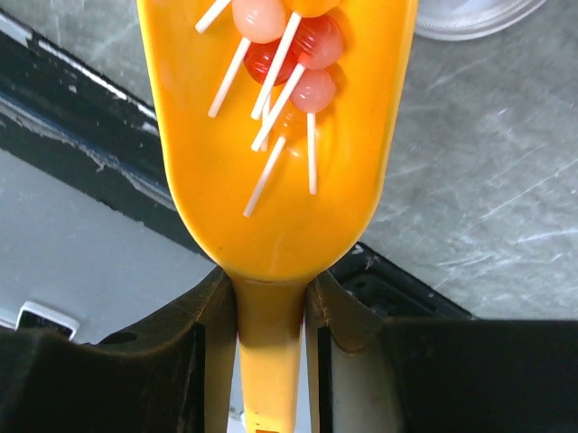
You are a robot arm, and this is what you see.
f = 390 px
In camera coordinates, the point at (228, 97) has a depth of 112 mm.
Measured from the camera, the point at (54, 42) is 230 mm away.
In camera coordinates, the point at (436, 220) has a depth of 275 mm.
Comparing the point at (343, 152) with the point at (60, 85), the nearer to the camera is the point at (343, 152).
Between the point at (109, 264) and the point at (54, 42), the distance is 234 mm.
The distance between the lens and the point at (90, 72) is 241 mm.
